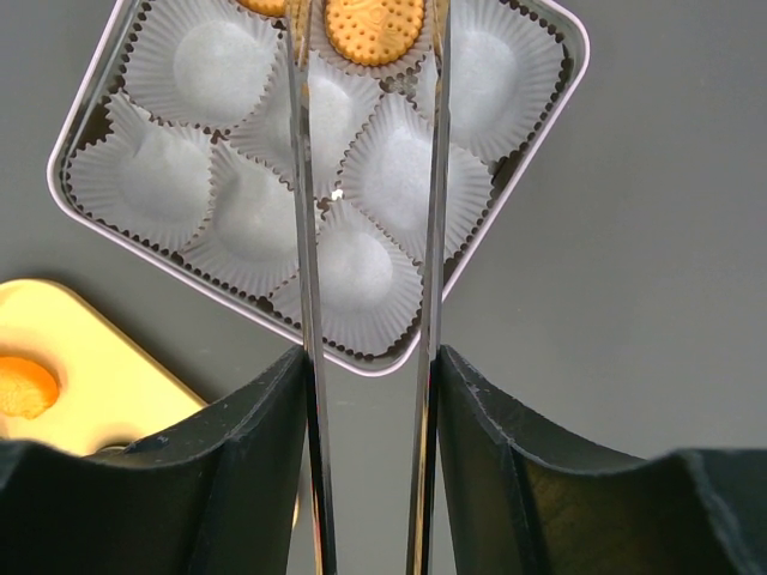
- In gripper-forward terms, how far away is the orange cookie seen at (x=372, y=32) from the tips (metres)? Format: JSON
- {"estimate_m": 0.160}
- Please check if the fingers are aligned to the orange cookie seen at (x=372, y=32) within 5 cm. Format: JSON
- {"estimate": true}
